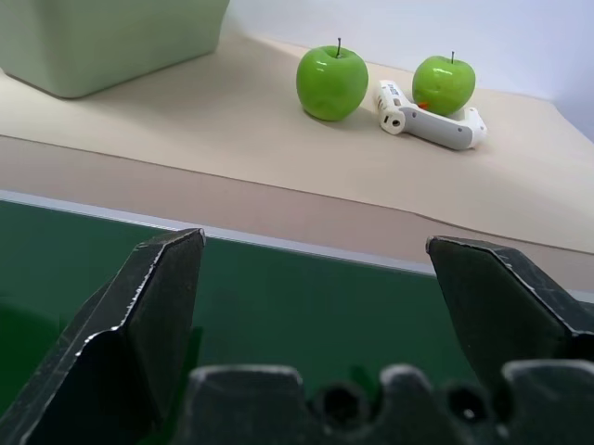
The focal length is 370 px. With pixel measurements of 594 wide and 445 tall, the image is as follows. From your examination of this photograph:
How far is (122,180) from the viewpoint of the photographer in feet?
0.805

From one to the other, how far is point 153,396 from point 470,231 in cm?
26.9

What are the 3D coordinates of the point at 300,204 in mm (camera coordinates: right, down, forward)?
(5, -12, 262)

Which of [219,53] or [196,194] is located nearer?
[196,194]

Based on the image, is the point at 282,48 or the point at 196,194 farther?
the point at 282,48

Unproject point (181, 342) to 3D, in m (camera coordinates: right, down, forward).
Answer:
(-0.024, 0.026, 0.077)

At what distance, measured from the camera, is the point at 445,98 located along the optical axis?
41.6 centimetres

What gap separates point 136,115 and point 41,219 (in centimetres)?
20.0

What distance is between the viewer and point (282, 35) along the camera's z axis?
0.533 meters

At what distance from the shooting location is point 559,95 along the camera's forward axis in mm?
570

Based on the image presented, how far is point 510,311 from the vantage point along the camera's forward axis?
0.069 meters

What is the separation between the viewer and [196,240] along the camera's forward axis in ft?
0.311

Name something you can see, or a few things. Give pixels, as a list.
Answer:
- belt (279, 297)

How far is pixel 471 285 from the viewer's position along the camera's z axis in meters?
0.081

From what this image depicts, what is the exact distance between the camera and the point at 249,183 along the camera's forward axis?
26.9 centimetres

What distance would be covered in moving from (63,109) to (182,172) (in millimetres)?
128

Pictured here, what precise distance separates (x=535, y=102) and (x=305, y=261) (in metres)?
0.609

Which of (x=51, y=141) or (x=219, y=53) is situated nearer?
(x=51, y=141)
